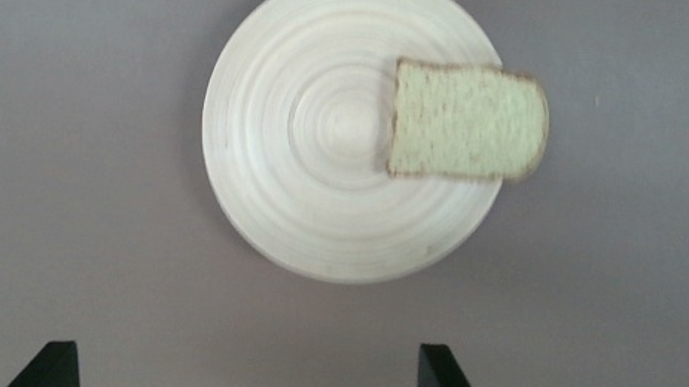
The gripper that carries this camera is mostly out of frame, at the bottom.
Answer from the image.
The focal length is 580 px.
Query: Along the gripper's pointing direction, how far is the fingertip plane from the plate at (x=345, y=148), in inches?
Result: 17.0 inches.
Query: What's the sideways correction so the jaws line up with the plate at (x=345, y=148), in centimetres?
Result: 7.2 centimetres right.
